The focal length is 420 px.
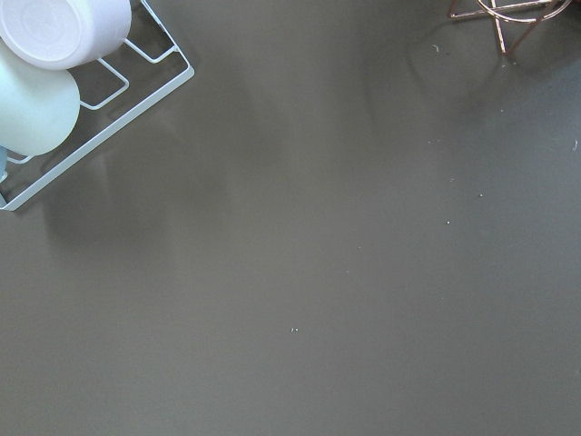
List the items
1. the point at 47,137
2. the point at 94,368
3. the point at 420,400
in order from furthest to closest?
the point at 94,368
the point at 420,400
the point at 47,137

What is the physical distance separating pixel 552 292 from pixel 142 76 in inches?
16.49

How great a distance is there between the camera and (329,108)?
1.279ft

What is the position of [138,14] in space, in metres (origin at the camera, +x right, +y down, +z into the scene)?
(-0.151, -0.203, 0.417)

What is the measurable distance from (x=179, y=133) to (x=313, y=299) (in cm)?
20.1

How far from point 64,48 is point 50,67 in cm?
1.9

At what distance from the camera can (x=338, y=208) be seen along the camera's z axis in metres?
0.381

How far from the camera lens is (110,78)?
1.357 ft

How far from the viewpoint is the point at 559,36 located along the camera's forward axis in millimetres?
374

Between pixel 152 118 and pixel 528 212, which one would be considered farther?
pixel 152 118

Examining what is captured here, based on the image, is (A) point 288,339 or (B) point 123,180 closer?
(A) point 288,339

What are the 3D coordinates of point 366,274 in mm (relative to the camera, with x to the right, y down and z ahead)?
(67, 48, 373)

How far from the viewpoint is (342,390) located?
0.366 metres

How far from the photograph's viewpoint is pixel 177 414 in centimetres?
37.9

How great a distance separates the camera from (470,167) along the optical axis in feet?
1.216

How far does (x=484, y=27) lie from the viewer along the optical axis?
38.2cm

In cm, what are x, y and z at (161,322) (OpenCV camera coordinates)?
(-11.9, 9.3, 38.8)

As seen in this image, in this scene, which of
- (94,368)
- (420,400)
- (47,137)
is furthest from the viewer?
(94,368)

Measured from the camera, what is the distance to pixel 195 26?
41.0 cm

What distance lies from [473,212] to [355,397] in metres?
0.190

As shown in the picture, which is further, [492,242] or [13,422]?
[13,422]

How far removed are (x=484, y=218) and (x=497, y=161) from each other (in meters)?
0.052

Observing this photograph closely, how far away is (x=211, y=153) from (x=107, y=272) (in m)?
0.149
